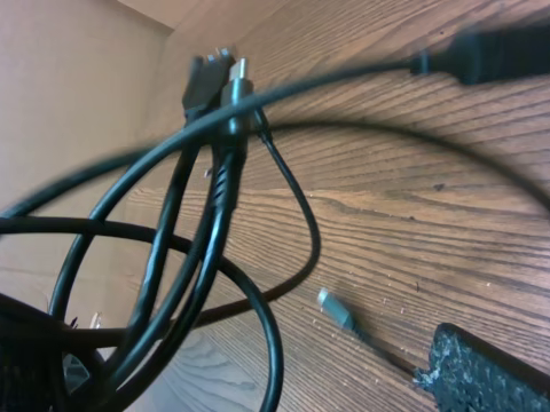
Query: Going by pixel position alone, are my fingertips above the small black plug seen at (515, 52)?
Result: no
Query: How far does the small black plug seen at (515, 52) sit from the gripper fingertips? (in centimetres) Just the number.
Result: 19.2
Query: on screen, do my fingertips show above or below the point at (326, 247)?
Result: below
